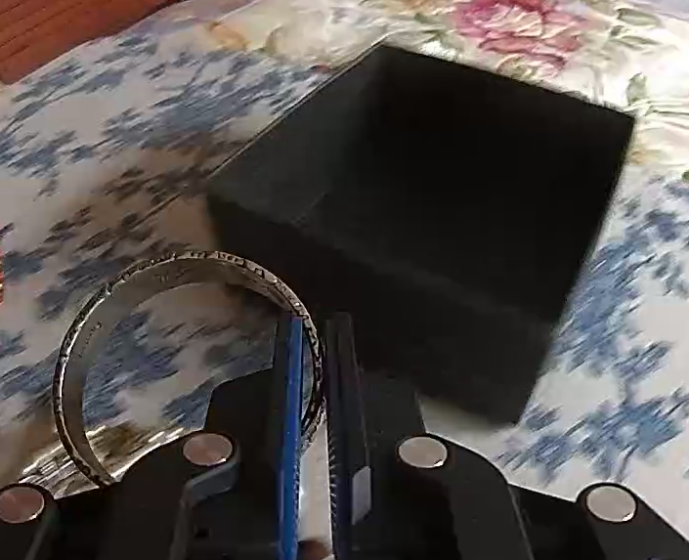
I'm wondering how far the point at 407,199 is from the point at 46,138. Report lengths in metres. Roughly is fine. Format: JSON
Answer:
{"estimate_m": 0.22}
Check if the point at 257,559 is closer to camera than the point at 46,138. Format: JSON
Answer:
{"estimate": true}
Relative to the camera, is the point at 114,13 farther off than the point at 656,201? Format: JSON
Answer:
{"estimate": true}
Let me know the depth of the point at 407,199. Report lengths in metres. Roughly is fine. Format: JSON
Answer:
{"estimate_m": 0.27}
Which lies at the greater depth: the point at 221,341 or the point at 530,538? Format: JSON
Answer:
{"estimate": "point at 221,341"}
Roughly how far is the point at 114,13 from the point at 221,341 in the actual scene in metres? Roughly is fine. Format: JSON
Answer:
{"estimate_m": 1.01}
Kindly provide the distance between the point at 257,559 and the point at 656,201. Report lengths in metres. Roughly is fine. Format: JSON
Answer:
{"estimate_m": 0.27}
